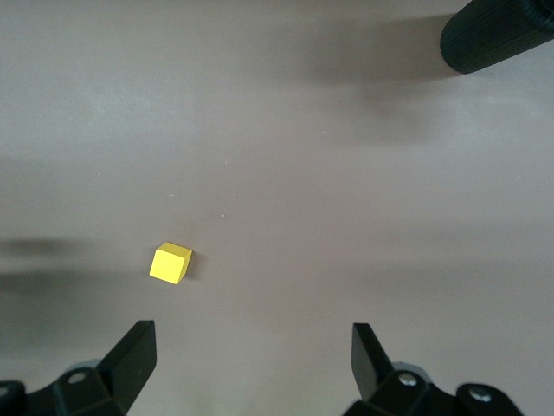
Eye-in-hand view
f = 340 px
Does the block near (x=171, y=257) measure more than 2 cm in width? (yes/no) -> yes
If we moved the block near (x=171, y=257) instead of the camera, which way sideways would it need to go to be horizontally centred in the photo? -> right
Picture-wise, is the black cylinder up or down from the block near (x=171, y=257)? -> up
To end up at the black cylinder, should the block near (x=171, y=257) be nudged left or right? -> right
